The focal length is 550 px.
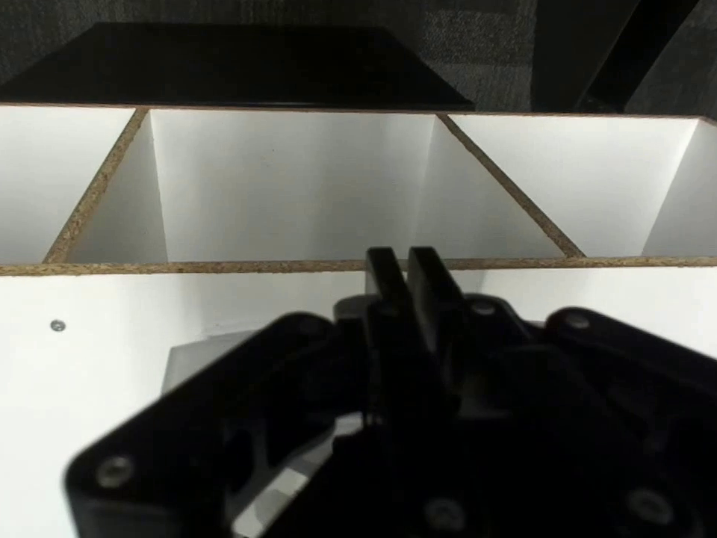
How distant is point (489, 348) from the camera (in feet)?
0.379

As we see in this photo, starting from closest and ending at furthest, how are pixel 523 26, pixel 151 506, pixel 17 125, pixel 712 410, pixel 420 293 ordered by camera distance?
1. pixel 151 506
2. pixel 712 410
3. pixel 420 293
4. pixel 17 125
5. pixel 523 26

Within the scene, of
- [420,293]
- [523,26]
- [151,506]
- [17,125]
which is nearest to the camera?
[151,506]

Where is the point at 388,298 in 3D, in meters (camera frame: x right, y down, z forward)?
(0.007, 0.007, 0.131)

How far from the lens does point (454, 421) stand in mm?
92

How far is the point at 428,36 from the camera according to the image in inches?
42.26

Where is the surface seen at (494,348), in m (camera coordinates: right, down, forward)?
(0.028, 0.016, 0.115)

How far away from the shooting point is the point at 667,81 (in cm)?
127.3

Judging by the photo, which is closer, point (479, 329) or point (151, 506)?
point (151, 506)

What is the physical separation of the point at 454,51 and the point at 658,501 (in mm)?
1128

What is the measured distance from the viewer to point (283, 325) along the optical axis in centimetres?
11.9

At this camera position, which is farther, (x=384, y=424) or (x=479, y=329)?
(x=479, y=329)

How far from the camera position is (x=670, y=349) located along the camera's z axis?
11.7 cm

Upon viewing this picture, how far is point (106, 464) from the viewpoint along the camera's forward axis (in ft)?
0.261

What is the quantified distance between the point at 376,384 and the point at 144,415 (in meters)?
0.040

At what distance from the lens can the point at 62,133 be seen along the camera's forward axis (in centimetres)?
48.7

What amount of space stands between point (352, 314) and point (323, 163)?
45.4 cm

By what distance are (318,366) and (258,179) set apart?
0.467 metres

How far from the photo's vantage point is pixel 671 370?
0.109 metres

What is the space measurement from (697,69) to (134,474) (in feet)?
4.924

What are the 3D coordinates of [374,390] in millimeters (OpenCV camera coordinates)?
(3, 21, 97)

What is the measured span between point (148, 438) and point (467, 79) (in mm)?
1141

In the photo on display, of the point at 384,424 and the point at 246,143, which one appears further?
the point at 246,143
